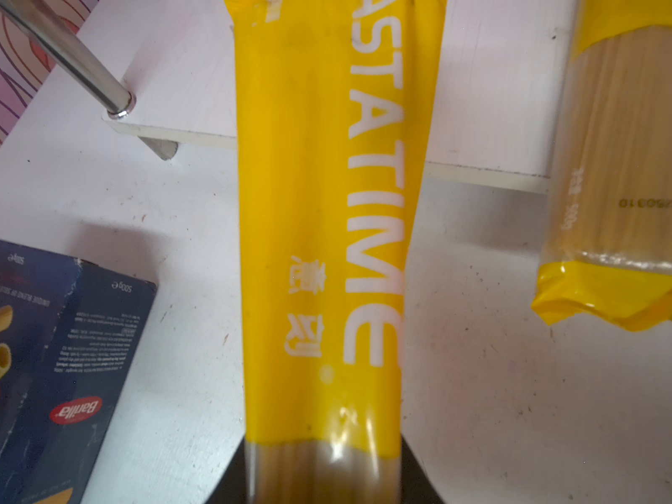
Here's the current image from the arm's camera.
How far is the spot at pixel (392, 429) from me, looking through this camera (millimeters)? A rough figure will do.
62 millimetres.
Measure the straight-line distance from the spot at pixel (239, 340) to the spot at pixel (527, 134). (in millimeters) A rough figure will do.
248 millimetres.
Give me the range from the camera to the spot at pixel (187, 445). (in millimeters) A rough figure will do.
213 millimetres.
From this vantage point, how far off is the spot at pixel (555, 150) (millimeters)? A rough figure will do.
170 millimetres.
